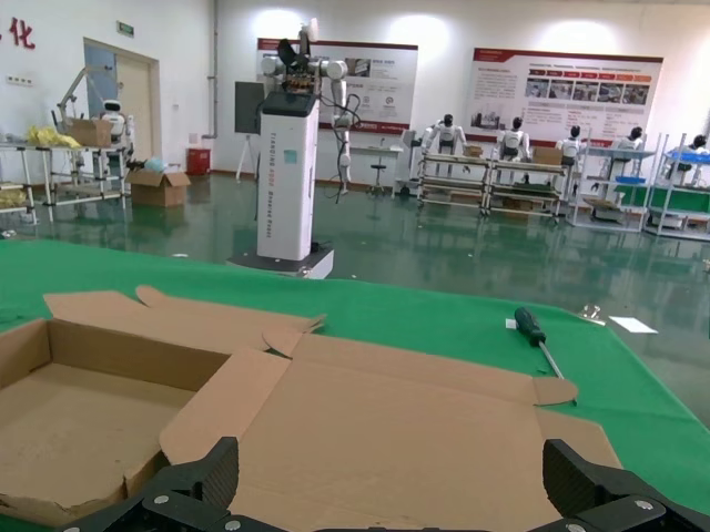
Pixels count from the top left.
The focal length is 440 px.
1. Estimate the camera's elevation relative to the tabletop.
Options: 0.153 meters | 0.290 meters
0.290 meters
